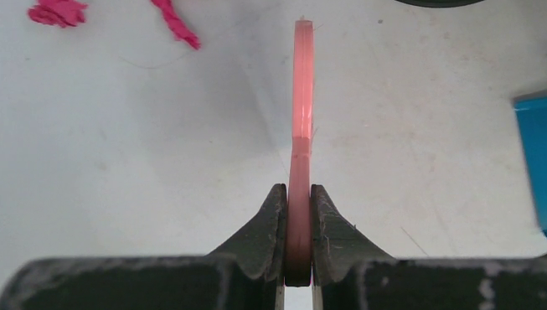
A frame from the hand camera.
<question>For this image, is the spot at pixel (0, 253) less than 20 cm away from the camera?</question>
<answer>no</answer>
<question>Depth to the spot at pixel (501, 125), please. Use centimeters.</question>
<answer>31.0 cm</answer>
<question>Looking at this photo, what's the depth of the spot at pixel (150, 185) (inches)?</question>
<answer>14.1 in</answer>
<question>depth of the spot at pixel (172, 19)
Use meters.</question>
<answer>0.340 m</answer>
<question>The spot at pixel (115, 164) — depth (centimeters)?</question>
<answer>36.3 cm</answer>
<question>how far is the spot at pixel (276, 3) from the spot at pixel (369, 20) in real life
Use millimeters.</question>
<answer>89 mm</answer>
